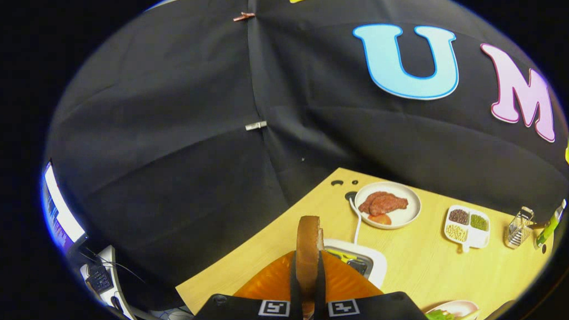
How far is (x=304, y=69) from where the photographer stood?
2.164 ft

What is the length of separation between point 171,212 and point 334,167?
736 millimetres

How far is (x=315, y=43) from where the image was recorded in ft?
1.844

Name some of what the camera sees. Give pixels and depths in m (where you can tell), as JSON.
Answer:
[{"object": "divided dish", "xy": [467, 226]}, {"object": "meat plate", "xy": [388, 204], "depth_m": 0.450}, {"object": "toaster", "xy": [364, 261], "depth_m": 0.185}, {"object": "bread slice", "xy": [308, 247]}]

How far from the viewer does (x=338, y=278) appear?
0.084m

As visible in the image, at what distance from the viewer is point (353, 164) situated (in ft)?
2.376

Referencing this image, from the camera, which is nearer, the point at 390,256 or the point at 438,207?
the point at 390,256

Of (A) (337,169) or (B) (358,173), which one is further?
(A) (337,169)

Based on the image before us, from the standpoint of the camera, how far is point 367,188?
21.57 inches

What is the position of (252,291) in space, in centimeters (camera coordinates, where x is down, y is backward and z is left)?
(8.0, -7.3, 2.1)

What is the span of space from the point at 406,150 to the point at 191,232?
0.916 m

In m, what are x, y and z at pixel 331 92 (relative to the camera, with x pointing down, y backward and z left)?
(-0.300, -0.637, -0.168)

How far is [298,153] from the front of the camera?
0.906 m

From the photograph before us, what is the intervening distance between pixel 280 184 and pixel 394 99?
70.7 centimetres

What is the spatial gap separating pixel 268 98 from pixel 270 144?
0.258 metres

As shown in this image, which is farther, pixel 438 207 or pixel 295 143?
pixel 295 143

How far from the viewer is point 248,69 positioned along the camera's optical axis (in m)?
0.734

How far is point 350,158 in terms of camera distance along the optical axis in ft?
2.376
